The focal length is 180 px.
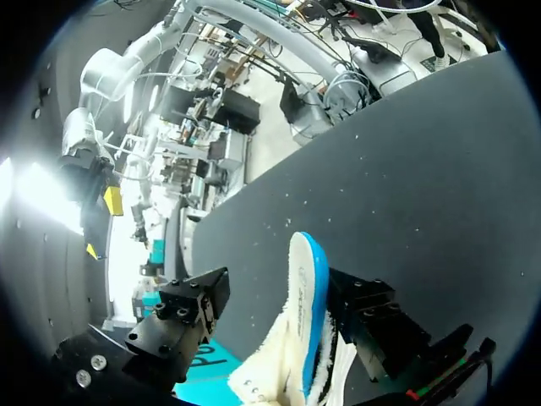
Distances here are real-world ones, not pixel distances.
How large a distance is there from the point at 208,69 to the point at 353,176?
4992 mm

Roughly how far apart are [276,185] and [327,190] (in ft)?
0.329

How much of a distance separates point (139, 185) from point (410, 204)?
1556mm

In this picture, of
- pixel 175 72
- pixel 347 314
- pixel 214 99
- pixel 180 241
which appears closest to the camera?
pixel 347 314

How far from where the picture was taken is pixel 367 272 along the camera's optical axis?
0.146 metres

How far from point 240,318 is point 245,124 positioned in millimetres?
2151

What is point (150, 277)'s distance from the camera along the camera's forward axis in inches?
163.06

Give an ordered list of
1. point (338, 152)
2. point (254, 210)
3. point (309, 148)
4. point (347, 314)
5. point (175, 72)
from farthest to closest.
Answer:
point (175, 72)
point (254, 210)
point (309, 148)
point (338, 152)
point (347, 314)

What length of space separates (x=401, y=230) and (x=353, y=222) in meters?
0.051

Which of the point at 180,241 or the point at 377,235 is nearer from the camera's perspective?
the point at 377,235

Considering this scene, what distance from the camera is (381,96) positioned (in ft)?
2.016

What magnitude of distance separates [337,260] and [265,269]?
129 millimetres

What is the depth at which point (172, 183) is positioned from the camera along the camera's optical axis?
130.24 inches

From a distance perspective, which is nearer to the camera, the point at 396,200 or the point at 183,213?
the point at 396,200

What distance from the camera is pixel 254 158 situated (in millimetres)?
1933

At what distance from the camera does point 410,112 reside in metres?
0.126

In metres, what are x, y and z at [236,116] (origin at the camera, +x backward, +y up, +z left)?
(-1.884, 1.097, 0.474)

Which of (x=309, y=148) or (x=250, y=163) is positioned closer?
(x=309, y=148)

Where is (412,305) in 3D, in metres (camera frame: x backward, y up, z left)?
(-0.102, -0.083, -0.116)

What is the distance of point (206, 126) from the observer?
372.5 centimetres

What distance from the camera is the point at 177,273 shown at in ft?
3.421

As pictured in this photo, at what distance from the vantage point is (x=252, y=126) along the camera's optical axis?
6.730 feet

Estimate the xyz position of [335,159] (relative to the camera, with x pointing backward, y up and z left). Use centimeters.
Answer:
(-20.0, 5.9, -7.0)
